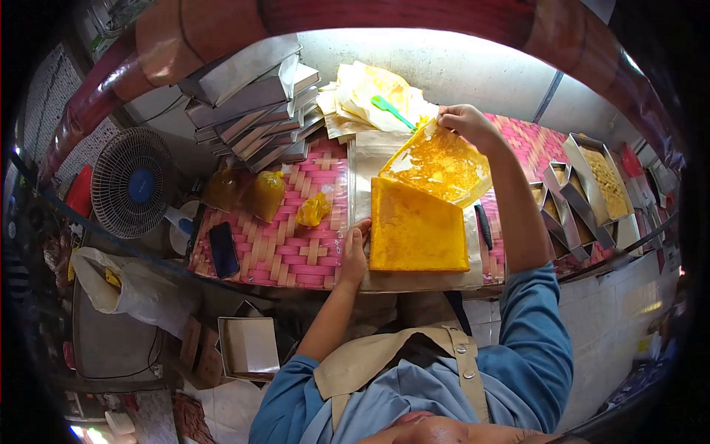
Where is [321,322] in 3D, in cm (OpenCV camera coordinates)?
(-5.5, 19.2, 39.1)

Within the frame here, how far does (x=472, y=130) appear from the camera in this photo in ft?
0.94

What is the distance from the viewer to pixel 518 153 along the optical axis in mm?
595

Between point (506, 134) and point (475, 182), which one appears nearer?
point (475, 182)

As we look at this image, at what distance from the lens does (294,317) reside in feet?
2.73

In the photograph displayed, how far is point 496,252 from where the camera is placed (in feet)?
1.55

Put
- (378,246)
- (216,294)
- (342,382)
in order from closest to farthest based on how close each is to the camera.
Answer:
(342,382), (378,246), (216,294)

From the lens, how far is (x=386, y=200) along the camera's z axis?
0.51 meters

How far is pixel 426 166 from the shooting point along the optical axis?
1.418 ft

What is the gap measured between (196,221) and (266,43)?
534 mm

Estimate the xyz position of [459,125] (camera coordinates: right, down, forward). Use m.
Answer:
(0.163, -0.142, 0.291)

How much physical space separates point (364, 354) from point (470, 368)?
0.16m

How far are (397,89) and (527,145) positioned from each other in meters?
0.52

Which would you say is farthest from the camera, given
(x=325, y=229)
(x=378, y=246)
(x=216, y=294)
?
(x=216, y=294)

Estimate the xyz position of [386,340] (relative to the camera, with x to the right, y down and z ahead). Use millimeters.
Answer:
(56, 191, 319)

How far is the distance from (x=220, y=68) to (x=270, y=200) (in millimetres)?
342

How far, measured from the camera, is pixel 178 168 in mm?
1284

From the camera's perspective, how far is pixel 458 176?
41.0 cm

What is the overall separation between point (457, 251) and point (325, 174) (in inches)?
15.15

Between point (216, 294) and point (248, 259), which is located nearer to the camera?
point (248, 259)

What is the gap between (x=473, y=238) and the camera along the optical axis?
1.592ft

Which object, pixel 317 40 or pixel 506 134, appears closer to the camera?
pixel 317 40

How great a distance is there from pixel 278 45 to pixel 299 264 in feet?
1.55
